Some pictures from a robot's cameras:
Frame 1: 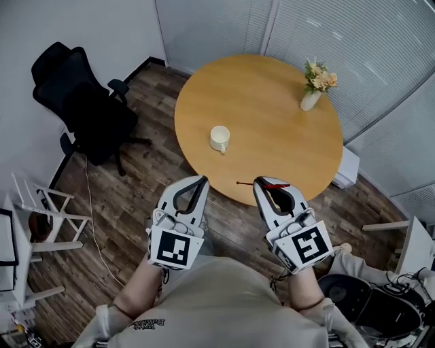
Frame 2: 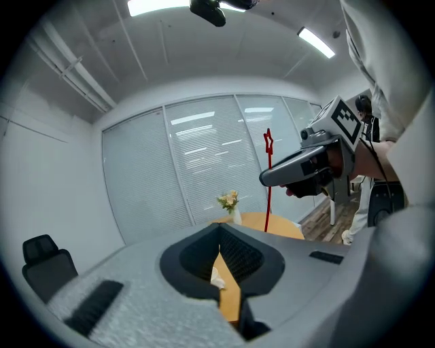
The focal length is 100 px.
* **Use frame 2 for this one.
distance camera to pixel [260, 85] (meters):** 1.55
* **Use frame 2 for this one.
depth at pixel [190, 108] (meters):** 1.30
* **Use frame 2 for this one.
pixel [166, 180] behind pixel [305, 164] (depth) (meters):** 1.09
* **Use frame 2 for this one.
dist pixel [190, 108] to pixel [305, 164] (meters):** 1.58
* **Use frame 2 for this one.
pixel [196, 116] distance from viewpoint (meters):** 1.31
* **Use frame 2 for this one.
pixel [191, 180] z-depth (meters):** 1.24
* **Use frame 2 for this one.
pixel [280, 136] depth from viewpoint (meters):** 1.51
